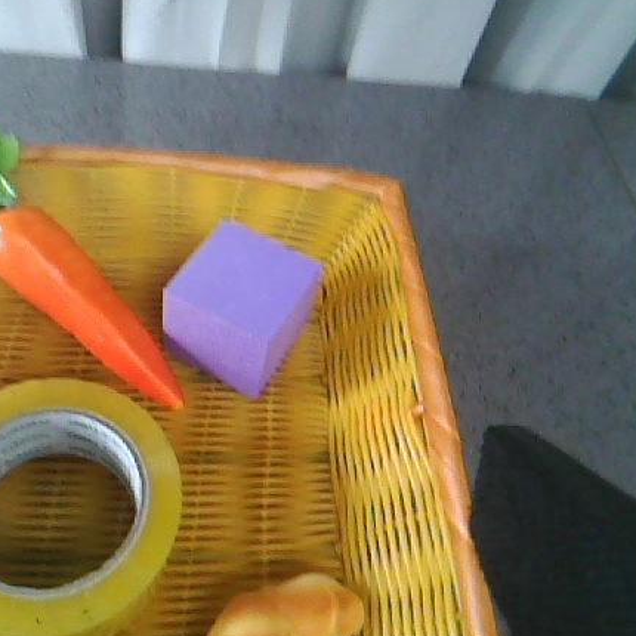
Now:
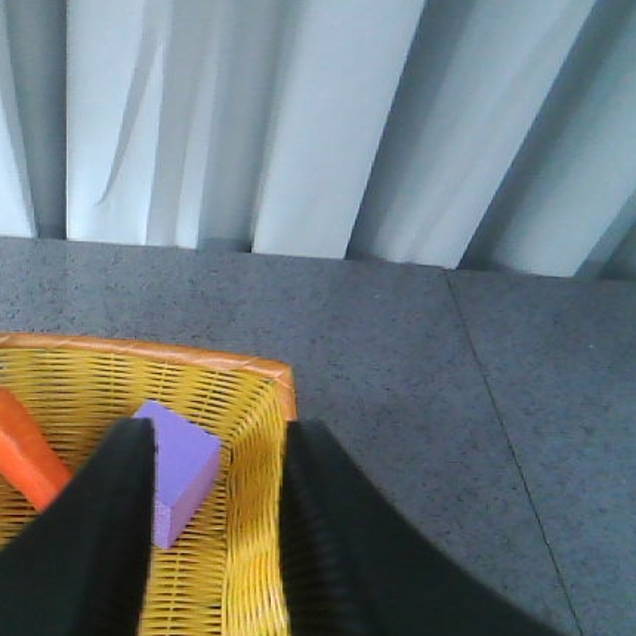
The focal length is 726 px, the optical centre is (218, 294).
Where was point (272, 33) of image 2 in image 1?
out of view
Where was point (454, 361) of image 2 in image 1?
[605, 200]
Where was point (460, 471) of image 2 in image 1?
[621, 324]
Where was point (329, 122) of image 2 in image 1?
out of view
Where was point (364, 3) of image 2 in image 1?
out of view
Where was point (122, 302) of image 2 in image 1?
[190, 129]
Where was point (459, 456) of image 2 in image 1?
[618, 307]
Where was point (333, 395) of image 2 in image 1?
[455, 236]
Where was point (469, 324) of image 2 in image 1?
[620, 159]
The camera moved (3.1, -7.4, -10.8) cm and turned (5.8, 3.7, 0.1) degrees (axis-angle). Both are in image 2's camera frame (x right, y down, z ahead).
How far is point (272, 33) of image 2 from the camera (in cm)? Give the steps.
Match in image 1: out of view, so can't triangulate
Depth ≈ 57.2 cm
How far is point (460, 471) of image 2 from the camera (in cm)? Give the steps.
Match in image 1: (621, 324)
Lens distortion: small
Corrected for the turn = (621, 324) rotated by (-5.8, -3.7, -0.1) degrees = (565, 395)
Shift in x = 565 − 460 = 105 px
Pixels from centre = 565 − 218 = 347 px
Depth = (focal length × move right − pixels from centre × move ahead) / shift = (726 × 3.1 − 347 × (-10.8)) / 105 = (2250.6 − (-3747.6)) / 105 = 5998.2 / 105 = 57.1 cm
